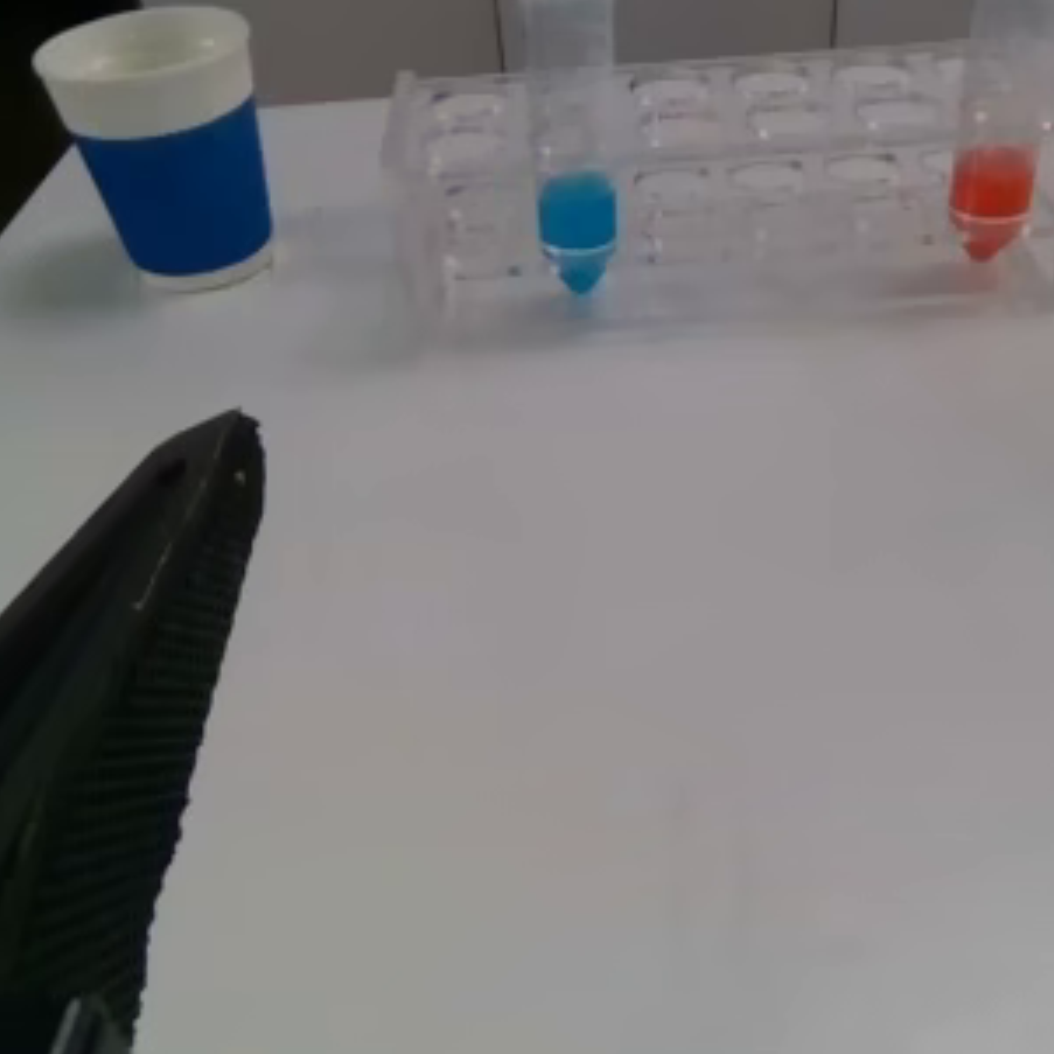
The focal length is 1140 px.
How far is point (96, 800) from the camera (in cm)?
7.8
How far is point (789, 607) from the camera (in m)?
0.307
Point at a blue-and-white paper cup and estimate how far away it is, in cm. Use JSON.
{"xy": [159, 127], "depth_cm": 40.8}
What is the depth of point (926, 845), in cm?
24.9
